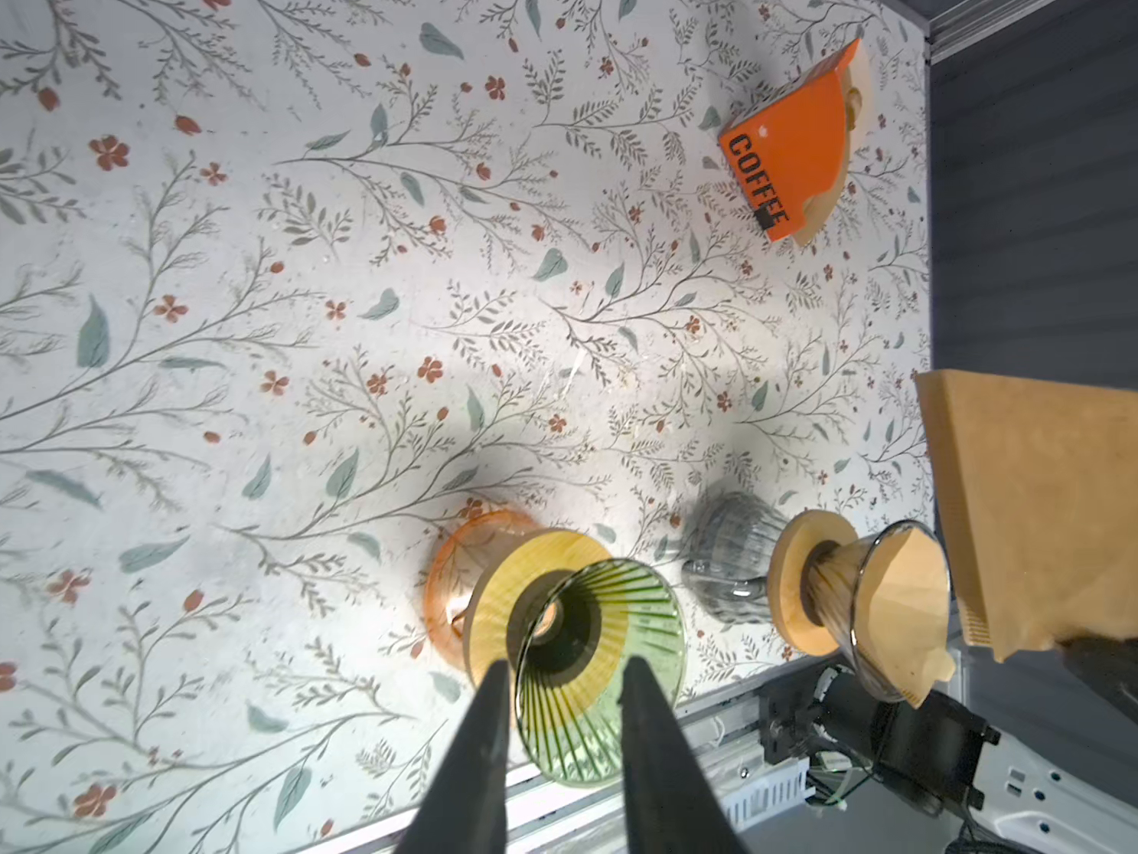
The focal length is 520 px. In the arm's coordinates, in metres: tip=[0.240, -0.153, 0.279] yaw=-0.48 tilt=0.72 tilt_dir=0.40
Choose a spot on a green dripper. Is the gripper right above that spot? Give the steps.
Green dripper: at (595, 627)
Where the gripper would land: (352, 508)
Error right in the image ≈ 0.119 m
Error up in the image ≈ -0.061 m
Image right, in the arm's axes = (cos(yaw), sin(yaw)) = (cos(-0.48), sin(-0.48)) = (0.887, -0.462)
Image up, in the arm's axes = (-sin(yaw), cos(yaw)) = (0.462, 0.887)
Move = error right × image right + error up × image up = 0.119 × (0.887, -0.462) + (-0.061) × (0.462, 0.887) = (0.077, -0.109) m
Goal = tip + move = (0.240, -0.153) + (0.077, -0.109) = (0.317, -0.262) m
Distance to move = √(0.077² + (-0.109)²) = 0.133 m
Lined up (within 0.02 m)? 0.133 ≥ 0.02, so no
